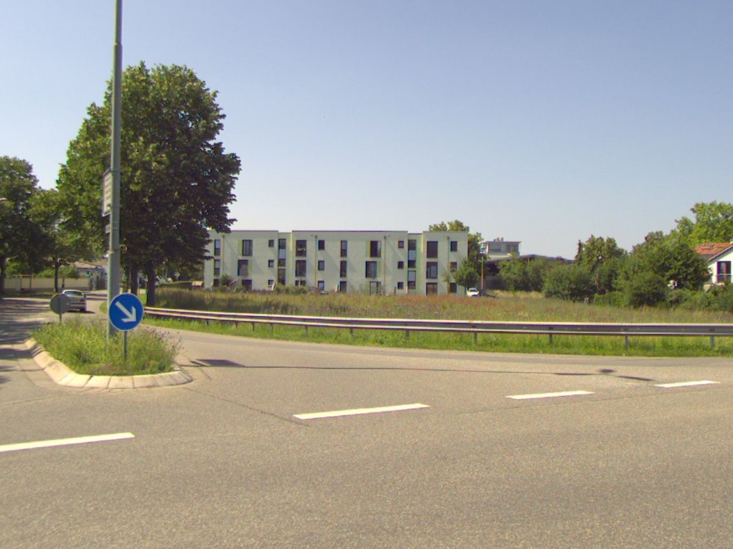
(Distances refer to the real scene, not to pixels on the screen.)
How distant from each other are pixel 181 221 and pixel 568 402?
32.3 m

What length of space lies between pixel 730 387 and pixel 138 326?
11.5 m

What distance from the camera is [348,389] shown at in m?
9.49

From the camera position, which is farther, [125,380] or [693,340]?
[693,340]

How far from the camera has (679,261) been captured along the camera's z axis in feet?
215

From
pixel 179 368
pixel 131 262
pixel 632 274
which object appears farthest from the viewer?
pixel 632 274

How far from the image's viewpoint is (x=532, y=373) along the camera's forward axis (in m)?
11.5

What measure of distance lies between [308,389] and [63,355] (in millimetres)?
4448

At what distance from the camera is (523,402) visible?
8.68 metres

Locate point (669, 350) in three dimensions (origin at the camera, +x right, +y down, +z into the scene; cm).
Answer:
(714, 173, 1683)

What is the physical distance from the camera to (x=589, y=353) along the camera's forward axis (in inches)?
618

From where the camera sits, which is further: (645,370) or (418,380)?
(645,370)

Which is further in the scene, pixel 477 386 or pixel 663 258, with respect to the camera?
pixel 663 258

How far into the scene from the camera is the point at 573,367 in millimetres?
12807

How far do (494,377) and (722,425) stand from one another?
3.87 meters

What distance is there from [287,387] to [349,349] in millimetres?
5845

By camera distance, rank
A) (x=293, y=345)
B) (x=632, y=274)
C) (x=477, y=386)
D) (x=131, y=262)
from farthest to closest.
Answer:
(x=632, y=274)
(x=131, y=262)
(x=293, y=345)
(x=477, y=386)

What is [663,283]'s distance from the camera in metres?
64.0

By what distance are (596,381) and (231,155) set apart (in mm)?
32301

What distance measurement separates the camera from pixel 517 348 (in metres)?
16.9

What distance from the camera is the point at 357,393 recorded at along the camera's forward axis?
9105mm

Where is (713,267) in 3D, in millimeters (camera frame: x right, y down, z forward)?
(34922, -671, 71935)

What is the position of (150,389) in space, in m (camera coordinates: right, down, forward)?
(-2.95, 1.51, 9.15)
